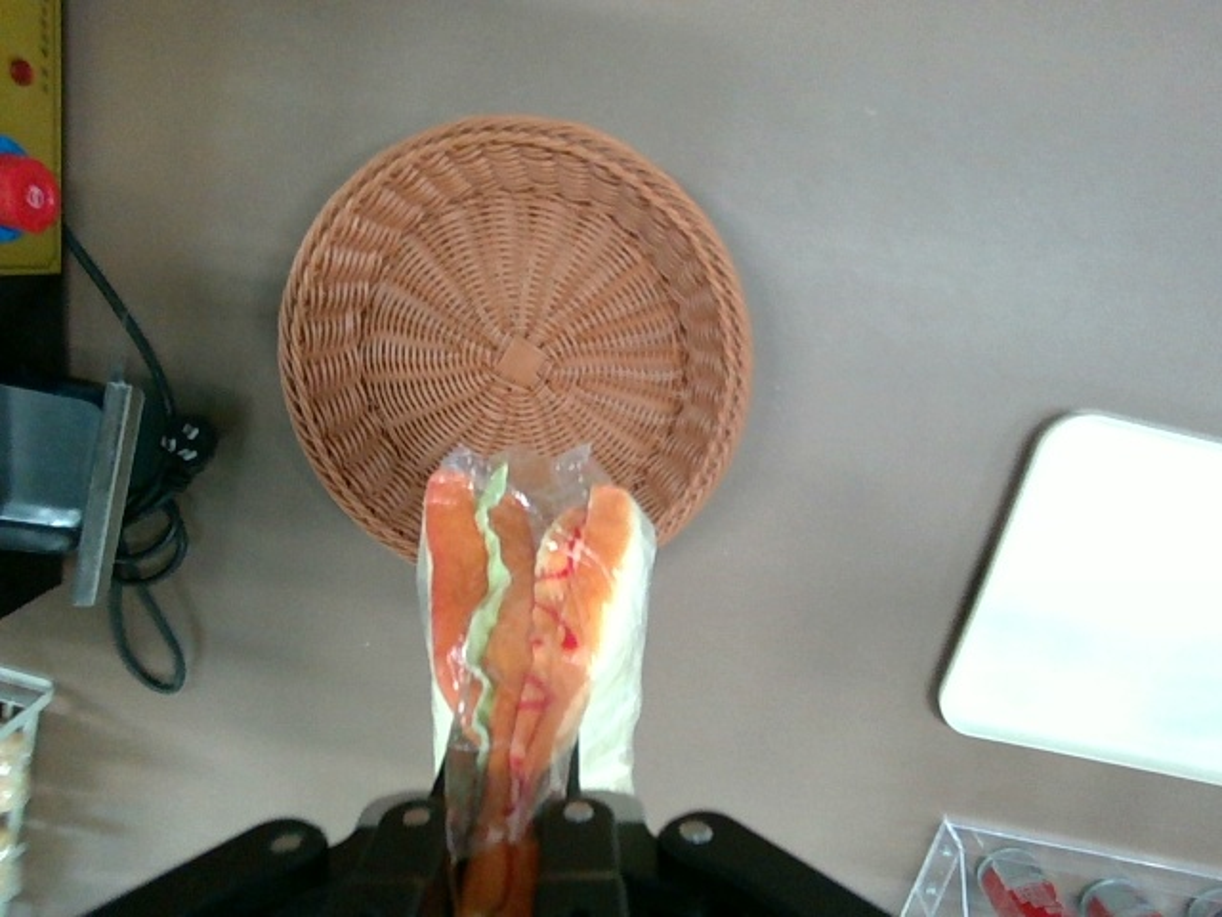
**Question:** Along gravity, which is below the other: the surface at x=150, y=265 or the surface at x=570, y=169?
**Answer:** The surface at x=150, y=265.

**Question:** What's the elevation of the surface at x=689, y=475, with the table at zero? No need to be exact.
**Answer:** Around 2 in.

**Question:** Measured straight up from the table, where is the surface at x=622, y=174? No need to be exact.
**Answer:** Around 2 in.

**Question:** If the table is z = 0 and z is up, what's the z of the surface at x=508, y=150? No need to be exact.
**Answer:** Around 2 in.

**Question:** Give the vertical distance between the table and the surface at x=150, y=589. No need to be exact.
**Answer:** Around 0 in.

